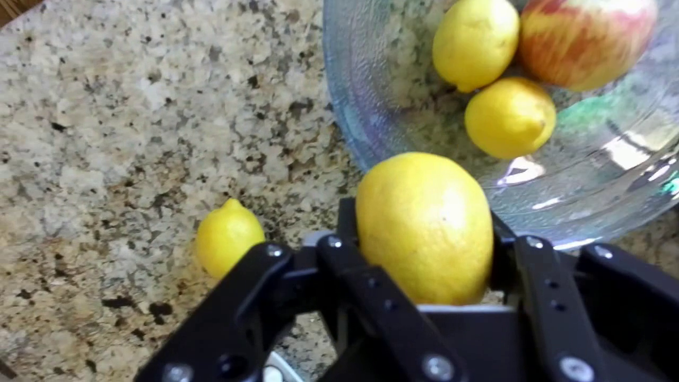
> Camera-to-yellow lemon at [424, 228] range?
5.0 inches
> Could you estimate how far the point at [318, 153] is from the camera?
13.7 inches
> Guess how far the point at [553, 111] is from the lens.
11.0 inches
